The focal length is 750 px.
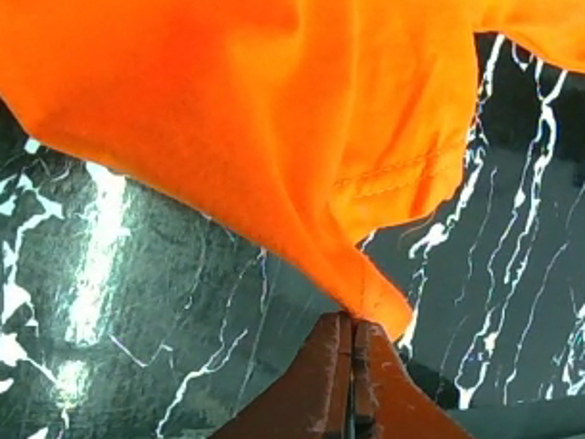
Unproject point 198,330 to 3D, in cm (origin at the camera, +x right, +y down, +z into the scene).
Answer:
(-2.8, 3.4, 22.9)

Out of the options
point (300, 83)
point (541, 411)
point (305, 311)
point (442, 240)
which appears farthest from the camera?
point (541, 411)

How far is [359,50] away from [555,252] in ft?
0.628

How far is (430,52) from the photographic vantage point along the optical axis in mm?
226

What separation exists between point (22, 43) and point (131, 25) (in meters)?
0.025

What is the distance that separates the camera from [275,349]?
25.3cm

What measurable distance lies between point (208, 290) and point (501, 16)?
151 mm

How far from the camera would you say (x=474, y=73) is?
23.5 cm

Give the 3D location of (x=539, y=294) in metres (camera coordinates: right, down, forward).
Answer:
(0.123, 0.037, 0.363)

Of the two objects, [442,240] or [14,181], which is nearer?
[14,181]

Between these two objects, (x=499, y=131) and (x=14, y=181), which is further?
(x=499, y=131)

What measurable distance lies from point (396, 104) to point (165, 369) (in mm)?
105

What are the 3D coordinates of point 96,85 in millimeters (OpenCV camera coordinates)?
(-45, -31, 179)

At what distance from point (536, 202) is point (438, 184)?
10.9 centimetres

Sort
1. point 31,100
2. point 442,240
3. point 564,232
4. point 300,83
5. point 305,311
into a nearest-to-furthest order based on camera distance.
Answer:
point 31,100, point 300,83, point 305,311, point 442,240, point 564,232

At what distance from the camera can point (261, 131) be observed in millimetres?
187

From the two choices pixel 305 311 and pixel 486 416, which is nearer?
pixel 305 311

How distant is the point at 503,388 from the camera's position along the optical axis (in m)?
0.364

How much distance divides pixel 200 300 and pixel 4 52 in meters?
0.090

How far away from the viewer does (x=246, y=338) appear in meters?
0.243

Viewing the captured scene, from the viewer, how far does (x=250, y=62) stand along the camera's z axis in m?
0.191

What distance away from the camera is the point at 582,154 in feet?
1.153

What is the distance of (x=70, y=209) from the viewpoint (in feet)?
0.631
